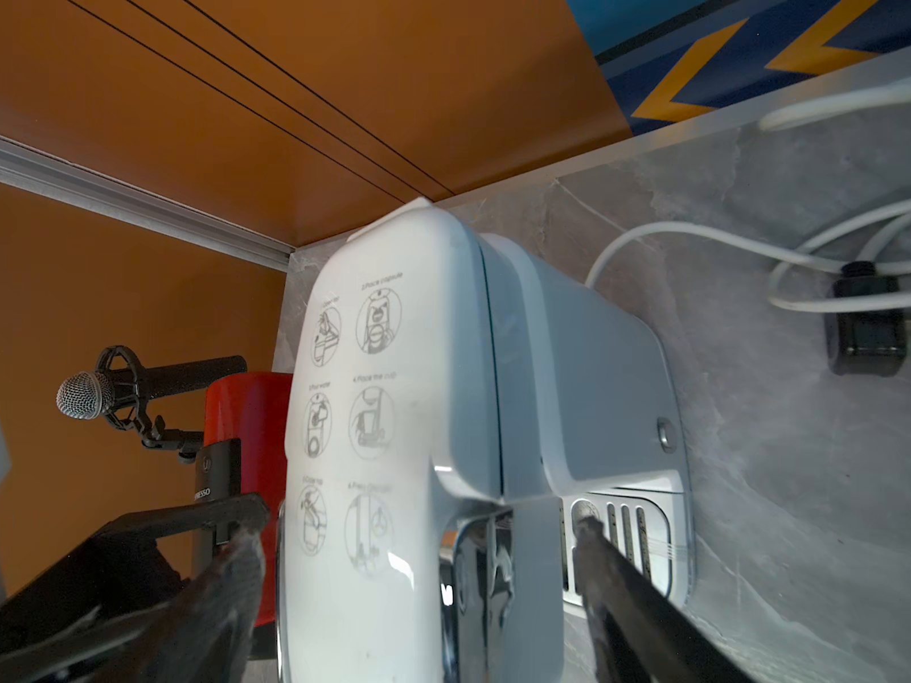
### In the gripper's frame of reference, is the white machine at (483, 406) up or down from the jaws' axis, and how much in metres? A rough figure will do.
up by 0.02 m

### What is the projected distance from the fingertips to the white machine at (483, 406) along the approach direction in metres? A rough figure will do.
0.03 m

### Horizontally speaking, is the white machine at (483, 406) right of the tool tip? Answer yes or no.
yes

